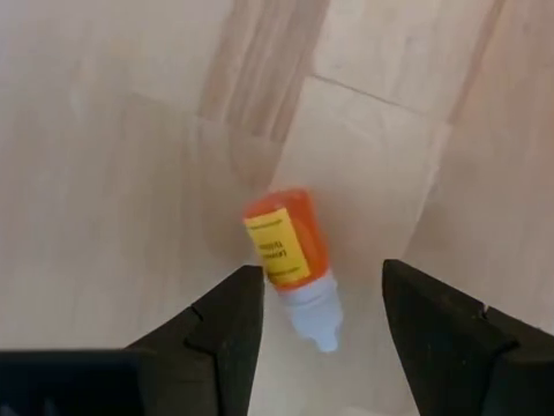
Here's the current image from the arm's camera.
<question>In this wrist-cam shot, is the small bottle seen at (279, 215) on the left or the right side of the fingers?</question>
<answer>left</answer>
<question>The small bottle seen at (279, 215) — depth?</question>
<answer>99 millimeters</answer>
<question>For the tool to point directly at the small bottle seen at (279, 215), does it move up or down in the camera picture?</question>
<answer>up</answer>
